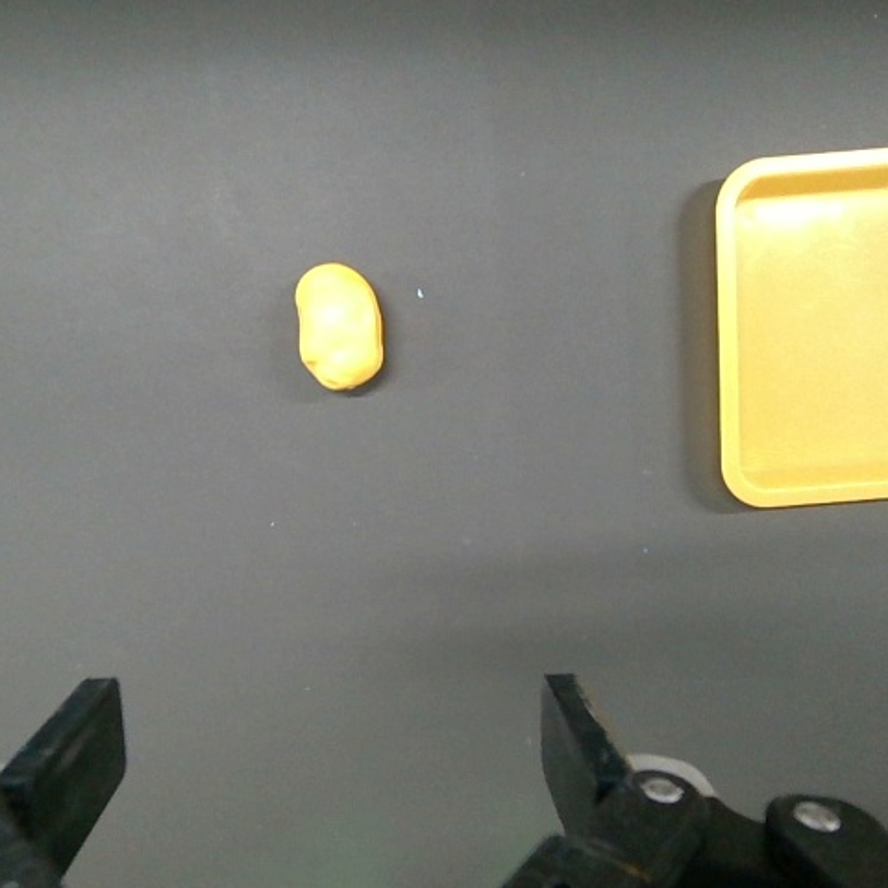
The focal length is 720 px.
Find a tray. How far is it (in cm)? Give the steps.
Position in the image: (840, 248)
Opposite edges: (839, 153), (846, 500)
Span in pixels = √((846 - 839)² + (500 - 153)²) = 347 px
Actual span ≈ 26.2 cm
Depth = focal length × actual span / span in pixels = 720 × 26.2 / 347 = 54.4 cm
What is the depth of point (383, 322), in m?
0.57
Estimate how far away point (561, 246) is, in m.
0.56
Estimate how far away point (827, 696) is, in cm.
60.8
